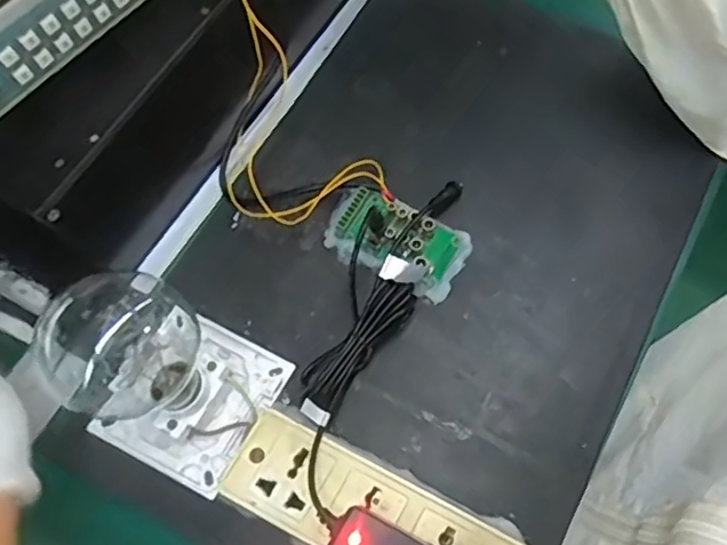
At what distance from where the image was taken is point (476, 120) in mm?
491

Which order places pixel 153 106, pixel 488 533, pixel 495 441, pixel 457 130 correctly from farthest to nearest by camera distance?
pixel 153 106 > pixel 457 130 > pixel 495 441 > pixel 488 533

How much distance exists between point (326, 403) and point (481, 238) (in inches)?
5.93

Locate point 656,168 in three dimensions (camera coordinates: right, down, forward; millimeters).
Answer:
(211, -75, 452)

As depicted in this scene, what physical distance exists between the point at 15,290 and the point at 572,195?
1.205 ft

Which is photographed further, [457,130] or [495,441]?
[457,130]

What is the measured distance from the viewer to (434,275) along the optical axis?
0.434m

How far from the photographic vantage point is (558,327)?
1.371ft

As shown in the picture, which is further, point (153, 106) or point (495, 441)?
point (153, 106)

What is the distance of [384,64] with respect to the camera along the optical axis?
512 millimetres

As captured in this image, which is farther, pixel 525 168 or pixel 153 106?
pixel 153 106

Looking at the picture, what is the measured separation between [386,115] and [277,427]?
24.1cm

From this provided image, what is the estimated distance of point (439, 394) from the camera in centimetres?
41.0

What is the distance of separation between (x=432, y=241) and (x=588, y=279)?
10.7cm

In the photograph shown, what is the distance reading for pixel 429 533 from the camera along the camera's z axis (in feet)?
1.157

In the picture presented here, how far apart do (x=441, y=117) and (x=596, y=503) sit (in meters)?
0.308

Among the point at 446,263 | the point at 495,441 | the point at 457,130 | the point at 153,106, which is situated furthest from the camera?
the point at 153,106

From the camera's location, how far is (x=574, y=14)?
0.494m

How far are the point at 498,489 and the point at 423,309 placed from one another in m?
0.121

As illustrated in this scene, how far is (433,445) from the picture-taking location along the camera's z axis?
399 millimetres

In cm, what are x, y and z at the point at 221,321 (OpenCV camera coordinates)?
(-8.7, 3.1, 44.2)

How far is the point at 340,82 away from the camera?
0.505 metres

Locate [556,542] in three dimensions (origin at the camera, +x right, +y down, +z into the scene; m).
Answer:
(0.112, 0.155, 0.371)
